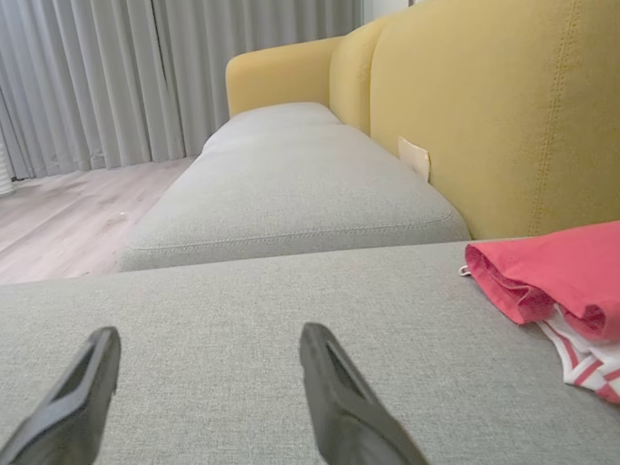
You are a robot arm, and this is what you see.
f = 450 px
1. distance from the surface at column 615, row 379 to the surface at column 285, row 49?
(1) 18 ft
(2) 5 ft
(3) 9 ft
3
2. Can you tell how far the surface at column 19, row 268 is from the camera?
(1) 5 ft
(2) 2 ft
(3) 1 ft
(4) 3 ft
1
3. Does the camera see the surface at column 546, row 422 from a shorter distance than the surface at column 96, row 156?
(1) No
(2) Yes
2
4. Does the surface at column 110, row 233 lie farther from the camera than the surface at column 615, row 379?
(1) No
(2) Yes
2
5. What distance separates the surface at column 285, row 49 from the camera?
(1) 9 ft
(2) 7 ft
1
